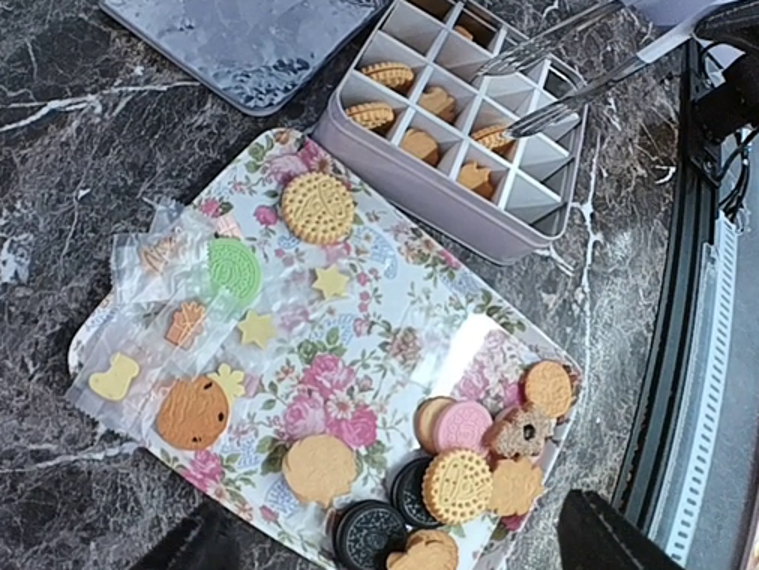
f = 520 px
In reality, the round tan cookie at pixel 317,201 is 1.9 inches wide.
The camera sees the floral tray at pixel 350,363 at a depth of 12.2 inches.
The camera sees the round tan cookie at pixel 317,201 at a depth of 12.8 inches.
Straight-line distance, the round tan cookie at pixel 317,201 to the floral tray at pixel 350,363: 4.1 inches.
